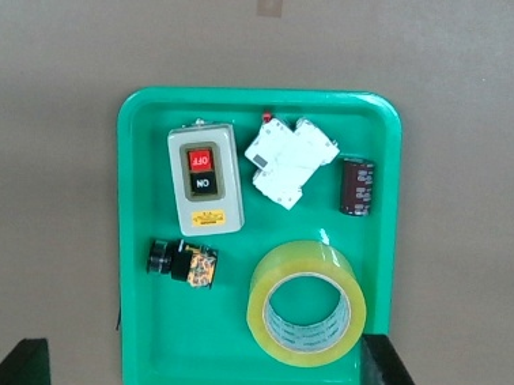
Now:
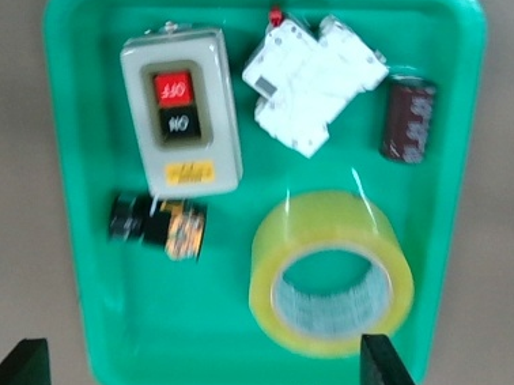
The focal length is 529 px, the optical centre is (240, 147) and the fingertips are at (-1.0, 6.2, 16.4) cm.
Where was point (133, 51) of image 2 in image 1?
[175, 136]
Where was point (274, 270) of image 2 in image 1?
[265, 291]
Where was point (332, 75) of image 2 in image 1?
[303, 153]
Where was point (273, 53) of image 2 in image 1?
[265, 139]
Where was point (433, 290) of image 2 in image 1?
[383, 315]
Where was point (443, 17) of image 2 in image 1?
[375, 118]
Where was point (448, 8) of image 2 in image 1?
[376, 113]
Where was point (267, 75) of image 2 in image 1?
[261, 153]
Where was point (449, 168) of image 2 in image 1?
[386, 220]
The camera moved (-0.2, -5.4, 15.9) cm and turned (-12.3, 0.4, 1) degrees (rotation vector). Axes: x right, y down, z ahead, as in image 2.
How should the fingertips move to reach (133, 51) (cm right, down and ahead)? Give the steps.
In image 1: (175, 136)
Lens distortion: small
With the camera's turn undone = (175, 136) rotated by (12.3, -0.4, -1) degrees = (168, 21)
Parallax in x = 168 − 133 = 35 px
Pixels from centre = 168 − 240 = -72 px
Depth = (focal length × move right − pixels from centre × move ahead) ÷ parallax = (529 × (-0.2) − (-72) × 15.9) ÷ 35 = (-105.8 − (-1144.8)) ÷ 35 = 1039 ÷ 35 = 29.7 cm
Right of the camera = (x − centre x) × depth ÷ focal length = (133 − 240) × 29.7 ÷ 529 = -6.0 cm
Down from the camera = (y − centre y) × depth ÷ focal length = (51 − 147) × 29.7 ÷ 529 = -5.4 cm
Offset = (right, down, depth) − fingertips = (-6.0, -5.4, 29.7) − (-1.0, 6.2, 16.4) = (-5.0, -11.6, 13.3) cm
Between the fingers? no
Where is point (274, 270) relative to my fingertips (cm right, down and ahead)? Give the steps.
In image 1: (265, 291)
Lens distortion: small
With the camera's turn undone = (265, 291) rotated by (12.3, -0.4, -1) degrees = (262, 174)
Parallax in y = 174 − 270 = -96 px
Pixels from centre = 174 − 147 = 27 px
Depth = (focal length × move down − pixels from centre × move ahead) ÷ parallax = (529 × (-5.4) − 27 × 15.9) ÷ (-96) = (-2856.6 − 429.3) ÷ (-96) = -3285.9 ÷ (-96) = 34.2 cm
Right of the camera = (x − centre x) × depth ÷ focal length = (274 − 240) × 34.2 ÷ 529 = 2.2 cm
Down from the camera = (y − centre y) × depth ÷ focal length = (270 − 147) × 34.2 ÷ 529 = 8.0 cm
Offset = (right, down, depth) − fingertips = (2.2, 8.0, 34.2) − (-1.0, 6.2, 16.4) = (3.2, 1.8, 17.8) cm
Between the fingers? no
